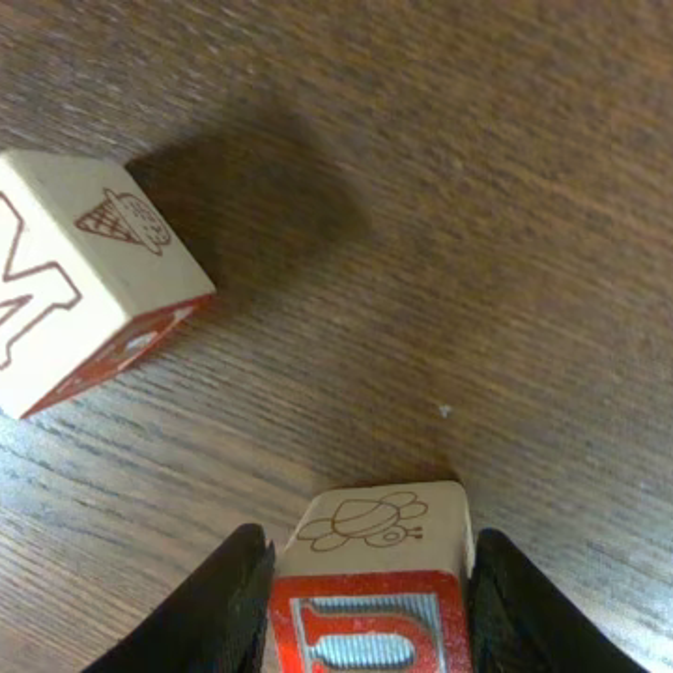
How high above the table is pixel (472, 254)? 0.0 centimetres
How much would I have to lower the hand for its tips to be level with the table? 2.5 centimetres
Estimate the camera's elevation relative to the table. 11.1 centimetres
